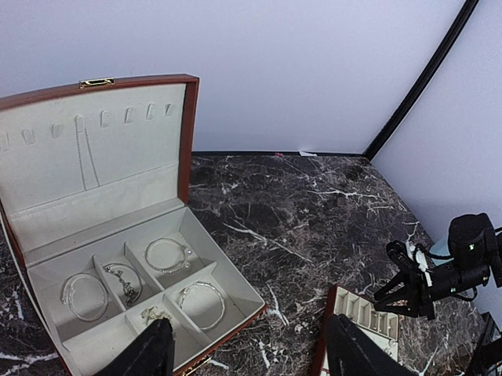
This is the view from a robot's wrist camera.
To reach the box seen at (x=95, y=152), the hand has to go left.
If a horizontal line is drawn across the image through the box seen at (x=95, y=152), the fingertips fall below it.
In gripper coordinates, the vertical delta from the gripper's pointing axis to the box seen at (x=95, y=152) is 2.3 centimetres up.
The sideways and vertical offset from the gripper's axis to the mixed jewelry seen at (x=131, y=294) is 14.4 centimetres left and 15.3 centimetres down.
